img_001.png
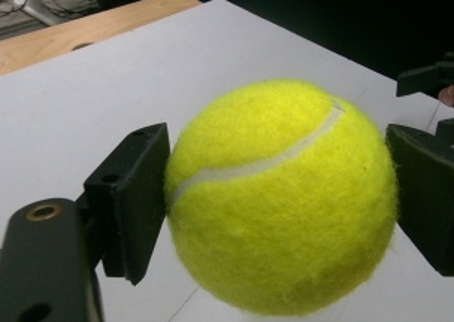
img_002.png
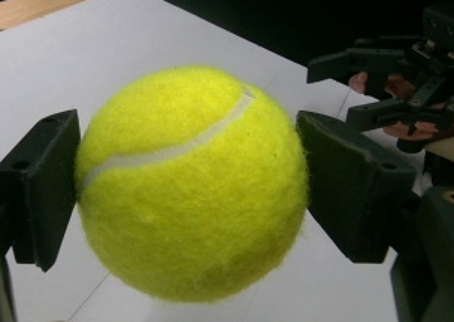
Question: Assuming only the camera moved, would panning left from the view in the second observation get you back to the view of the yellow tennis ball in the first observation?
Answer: yes

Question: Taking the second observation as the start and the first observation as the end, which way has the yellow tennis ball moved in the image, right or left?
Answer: right

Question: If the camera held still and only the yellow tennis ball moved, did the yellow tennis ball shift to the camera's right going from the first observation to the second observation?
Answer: no

